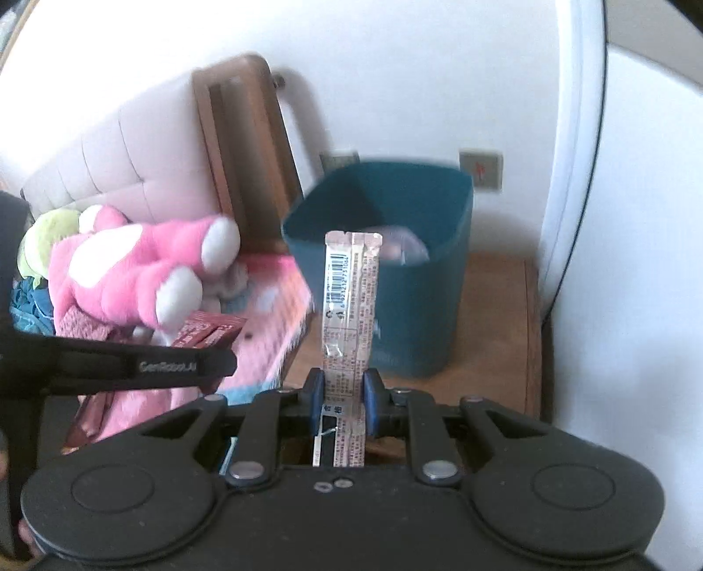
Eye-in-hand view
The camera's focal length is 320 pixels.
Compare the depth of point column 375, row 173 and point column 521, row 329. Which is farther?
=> point column 521, row 329
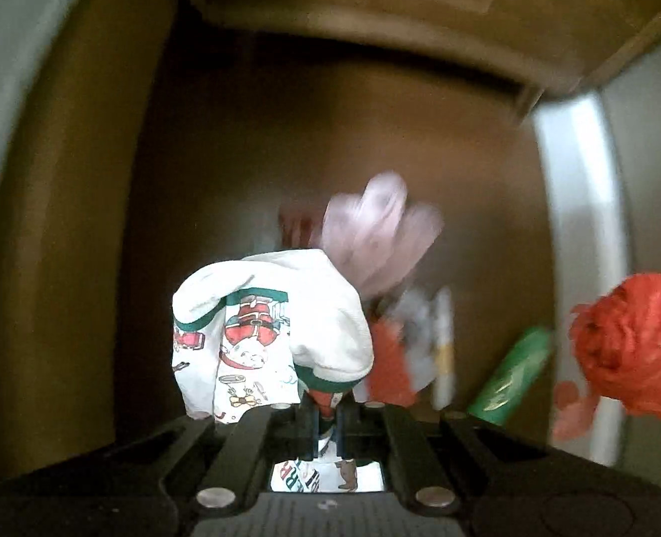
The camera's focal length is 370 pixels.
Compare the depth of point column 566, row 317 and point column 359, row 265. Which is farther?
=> point column 566, row 317
